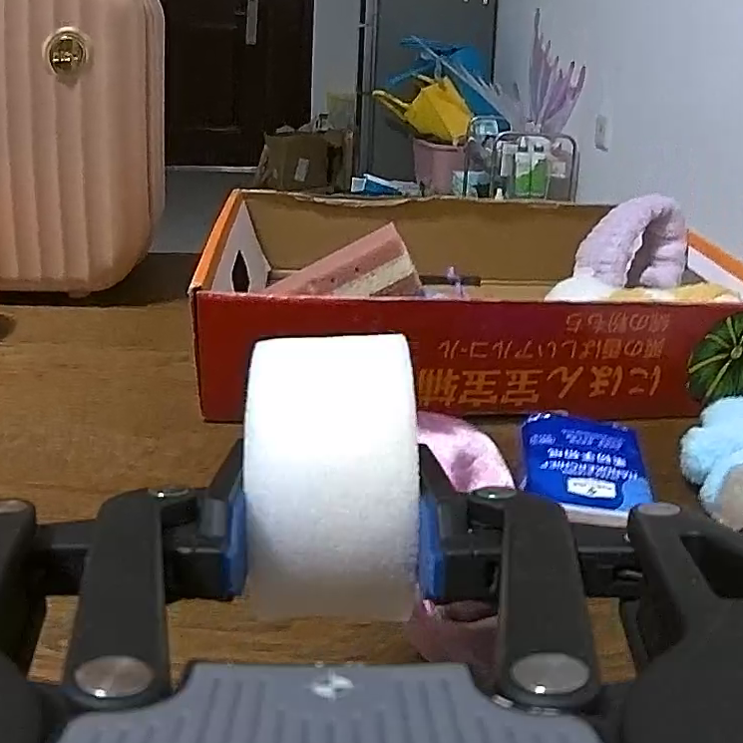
The white foam sponge @ (330,408) has a width of 1.1 in.
From one end to the other, the white foam sponge @ (330,408) is roughly 2.0 in.
As for the cardboard box @ (502,349) and the white foam sponge @ (330,408), the farther away is the cardboard box.
